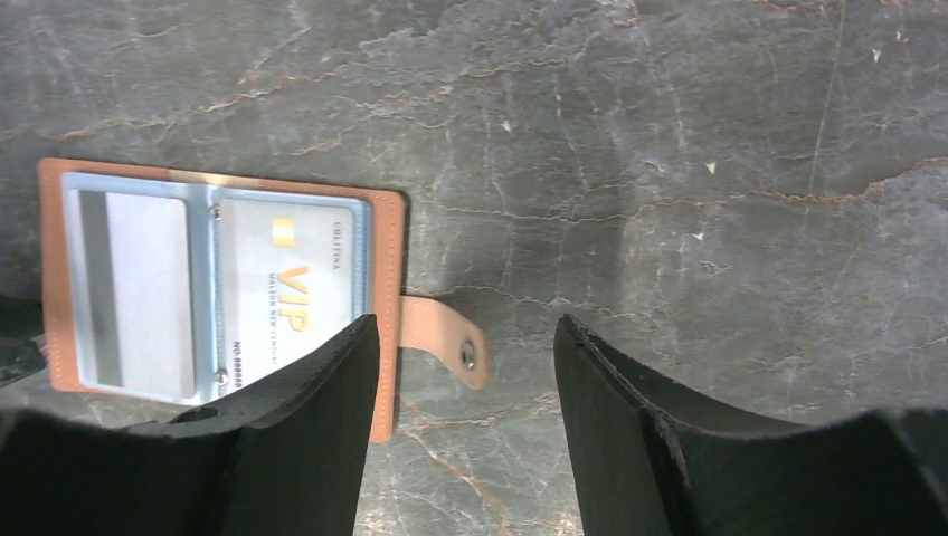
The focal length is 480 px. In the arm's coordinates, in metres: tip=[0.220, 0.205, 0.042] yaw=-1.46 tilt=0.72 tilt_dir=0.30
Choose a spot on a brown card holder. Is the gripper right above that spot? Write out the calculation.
Brown card holder: at (419, 324)
Going straight down, the gripper lands at: (483, 294)
Error right in the image ≈ -0.026 m
Error up in the image ≈ -0.013 m
Image right, in the arm's axes = (cos(yaw), sin(yaw)) = (cos(-1.46), sin(-1.46)) = (0.111, -0.994)
Image up, in the arm's axes = (-sin(yaw), cos(yaw)) = (0.994, 0.111)
Move = error right × image right + error up × image up = -0.026 × (0.111, -0.994) + (-0.013) × (0.994, 0.111) = (-0.016, 0.024) m
New position = tip + move = (0.220, 0.205) + (-0.016, 0.024) = (0.204, 0.229) m
Length of the move = √((-0.016)² + 0.024²) = 0.029 m
Lined up (within 0.02 m)? 0.029 ≥ 0.02, so no
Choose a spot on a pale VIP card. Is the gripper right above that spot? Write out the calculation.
Pale VIP card: at (287, 279)
Going straight down, the gripper lands at: (483, 294)
Error right in the image ≈ -0.077 m
Error up in the image ≈ 0.005 m
Image right, in the arm's axes = (cos(yaw), sin(yaw)) = (cos(-1.46), sin(-1.46)) = (0.111, -0.994)
Image up, in the arm's axes = (-sin(yaw), cos(yaw)) = (0.994, 0.111)
Move = error right × image right + error up × image up = -0.077 × (0.111, -0.994) + 0.005 × (0.994, 0.111) = (-0.004, 0.077) m
New position = tip + move = (0.220, 0.205) + (-0.004, 0.077) = (0.216, 0.282) m
Length of the move = √((-0.004)² + 0.077²) = 0.077 m
Lined up (within 0.02 m)? 0.077 ≥ 0.02, so no
